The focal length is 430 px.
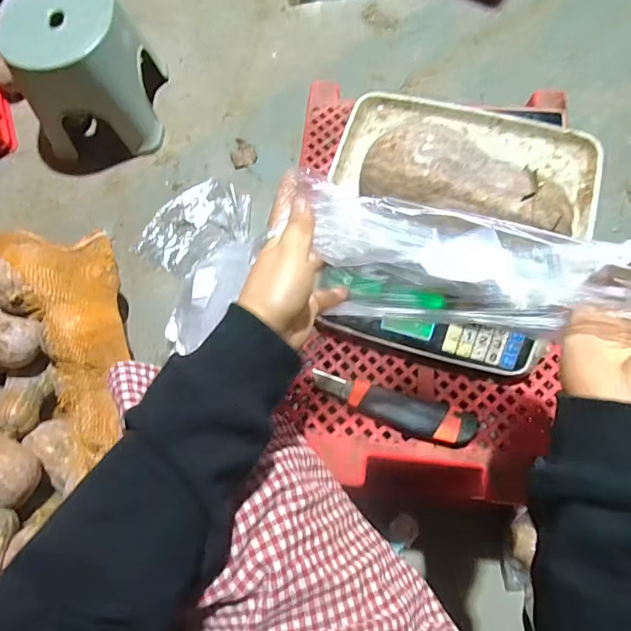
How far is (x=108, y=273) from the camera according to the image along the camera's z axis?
765mm

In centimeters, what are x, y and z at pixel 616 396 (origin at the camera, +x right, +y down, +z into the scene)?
(19.5, 5.3, 27.7)

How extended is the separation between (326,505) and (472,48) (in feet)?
3.44

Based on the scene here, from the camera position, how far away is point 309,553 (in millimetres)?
345

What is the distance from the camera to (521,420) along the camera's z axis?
1.559 feet

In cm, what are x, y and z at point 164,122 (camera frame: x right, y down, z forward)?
(-32.6, -41.7, 92.5)

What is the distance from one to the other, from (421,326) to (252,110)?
2.319ft

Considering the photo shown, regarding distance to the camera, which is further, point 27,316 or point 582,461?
point 27,316

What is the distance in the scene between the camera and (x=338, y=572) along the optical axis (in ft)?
1.15

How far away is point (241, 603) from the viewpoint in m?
0.33

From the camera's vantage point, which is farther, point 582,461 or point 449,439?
point 449,439

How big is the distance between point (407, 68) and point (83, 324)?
2.938 feet

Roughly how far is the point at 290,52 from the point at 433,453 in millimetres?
931

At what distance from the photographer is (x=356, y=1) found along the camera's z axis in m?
0.99

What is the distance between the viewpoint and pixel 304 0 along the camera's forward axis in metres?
1.01

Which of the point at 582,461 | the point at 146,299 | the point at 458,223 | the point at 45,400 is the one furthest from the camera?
the point at 146,299

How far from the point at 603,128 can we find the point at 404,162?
2.523 feet

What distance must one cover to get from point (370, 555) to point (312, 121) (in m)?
0.54

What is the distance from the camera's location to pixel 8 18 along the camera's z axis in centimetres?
73.6

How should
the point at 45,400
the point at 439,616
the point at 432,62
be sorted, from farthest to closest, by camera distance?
the point at 432,62 → the point at 45,400 → the point at 439,616

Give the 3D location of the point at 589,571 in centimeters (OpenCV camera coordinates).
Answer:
(17.4, 16.2, 27.1)

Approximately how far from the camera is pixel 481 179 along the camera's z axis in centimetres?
37.5

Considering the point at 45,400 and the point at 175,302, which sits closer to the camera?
the point at 45,400
